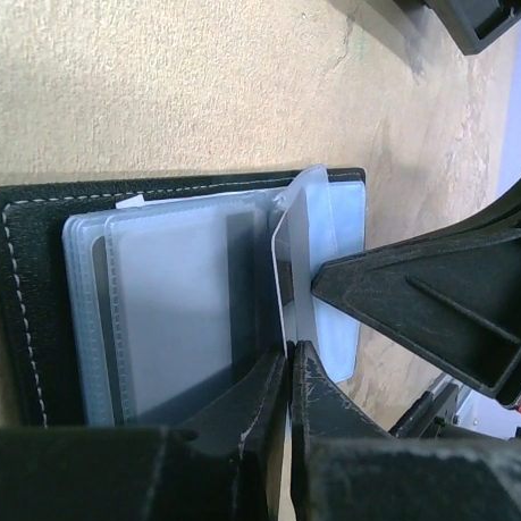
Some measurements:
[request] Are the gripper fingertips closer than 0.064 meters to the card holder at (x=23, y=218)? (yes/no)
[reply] no
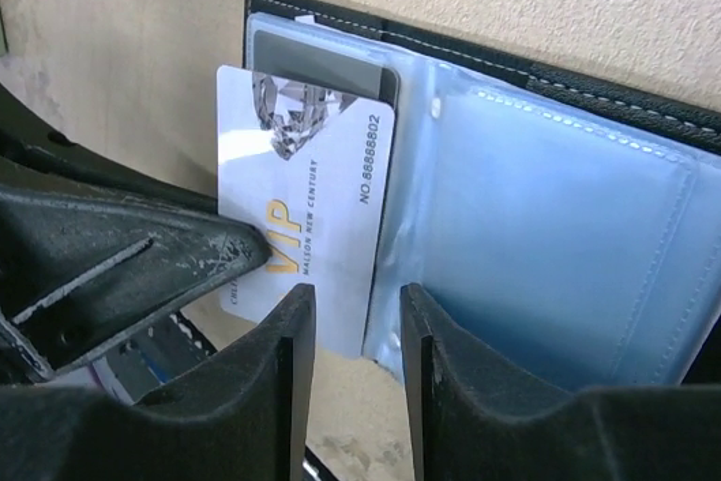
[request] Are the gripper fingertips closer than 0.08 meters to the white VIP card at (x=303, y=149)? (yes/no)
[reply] yes
